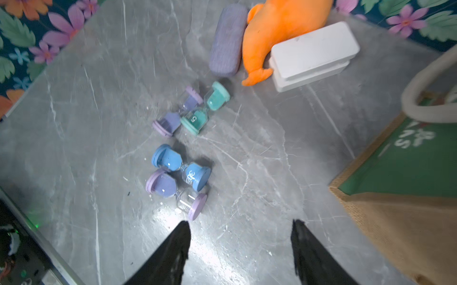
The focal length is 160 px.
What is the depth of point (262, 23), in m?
0.294
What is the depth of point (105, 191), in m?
0.327
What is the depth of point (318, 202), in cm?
28.0
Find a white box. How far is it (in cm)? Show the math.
Location: (322, 49)
Endpoints: (276, 67), (355, 38)
Span in pixels = sqrt((355 - 276)^2 + (67 - 38)^2) = 84 px
True span ≈ 14.3 cm
Depth = focal length * true span / span in pixels = 160 * 14.3 / 84 = 27.2 cm
